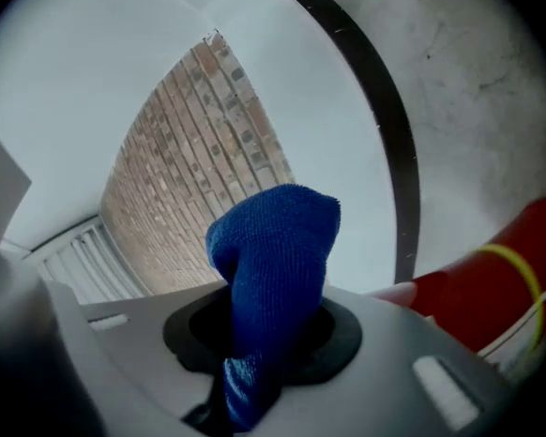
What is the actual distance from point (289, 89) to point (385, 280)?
70.1cm

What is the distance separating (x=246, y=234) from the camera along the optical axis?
0.069 metres

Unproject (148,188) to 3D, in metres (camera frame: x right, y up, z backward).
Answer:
(-0.639, 0.143, -0.568)

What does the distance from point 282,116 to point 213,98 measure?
248 millimetres

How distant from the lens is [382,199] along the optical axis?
0.322m

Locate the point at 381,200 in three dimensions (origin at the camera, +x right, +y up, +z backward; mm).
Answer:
(289, 44, -324)

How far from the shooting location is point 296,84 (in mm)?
250

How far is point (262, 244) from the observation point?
0.215 feet

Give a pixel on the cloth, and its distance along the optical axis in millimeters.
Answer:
(273, 255), 63 millimeters

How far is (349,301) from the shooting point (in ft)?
0.217

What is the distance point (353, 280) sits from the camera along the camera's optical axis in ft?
1.614

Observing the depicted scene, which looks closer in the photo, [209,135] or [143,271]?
[209,135]

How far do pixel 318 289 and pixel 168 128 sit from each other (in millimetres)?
671

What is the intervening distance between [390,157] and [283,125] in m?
0.276

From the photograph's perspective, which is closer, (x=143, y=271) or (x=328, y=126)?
(x=328, y=126)

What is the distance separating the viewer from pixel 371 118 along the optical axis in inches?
9.46

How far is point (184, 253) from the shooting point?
0.706 metres

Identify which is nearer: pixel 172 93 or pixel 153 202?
pixel 172 93
